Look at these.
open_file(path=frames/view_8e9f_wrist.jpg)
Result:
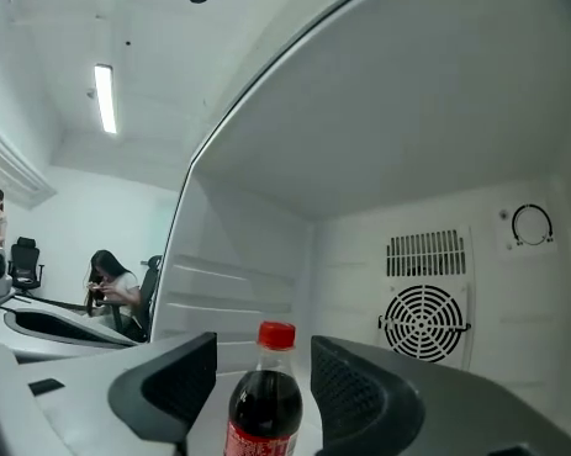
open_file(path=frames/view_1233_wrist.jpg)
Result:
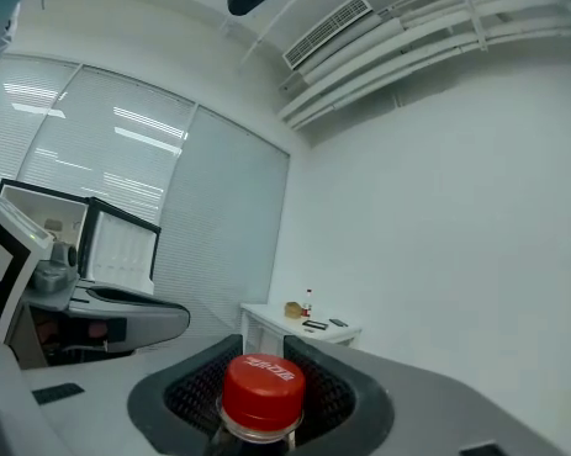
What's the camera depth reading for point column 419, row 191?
It's roughly 120.3 centimeters from the lens.
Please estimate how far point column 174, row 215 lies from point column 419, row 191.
Just about 177.7 centimeters.
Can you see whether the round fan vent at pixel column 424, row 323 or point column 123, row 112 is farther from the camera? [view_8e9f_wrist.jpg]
My answer is point column 123, row 112.
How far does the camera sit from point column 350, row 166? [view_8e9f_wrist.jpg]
Around 16.9 centimeters.
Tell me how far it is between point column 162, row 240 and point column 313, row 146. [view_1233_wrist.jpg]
approx 194.5 centimeters
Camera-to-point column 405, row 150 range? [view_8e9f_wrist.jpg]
The depth is 13.6 centimeters.
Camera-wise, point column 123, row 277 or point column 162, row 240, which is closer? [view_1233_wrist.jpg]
Closer: point column 123, row 277
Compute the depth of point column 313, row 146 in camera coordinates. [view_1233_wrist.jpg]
Its depth is about 220.6 centimeters.
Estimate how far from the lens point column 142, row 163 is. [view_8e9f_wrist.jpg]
The depth is 296.5 centimeters.
